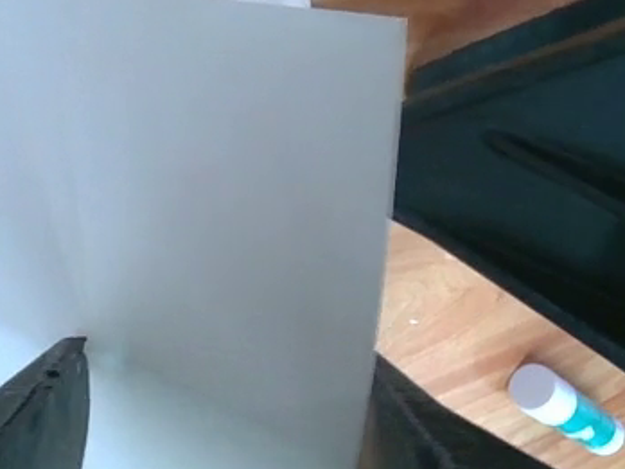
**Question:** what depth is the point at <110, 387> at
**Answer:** about 14.3 centimeters

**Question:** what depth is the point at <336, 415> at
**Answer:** about 12.3 centimeters

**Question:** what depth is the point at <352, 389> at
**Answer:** about 12.0 centimeters

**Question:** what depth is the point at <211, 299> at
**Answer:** about 12.4 centimeters

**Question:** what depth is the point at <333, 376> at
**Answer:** about 12.1 centimeters

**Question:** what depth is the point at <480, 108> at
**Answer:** about 15.1 centimeters

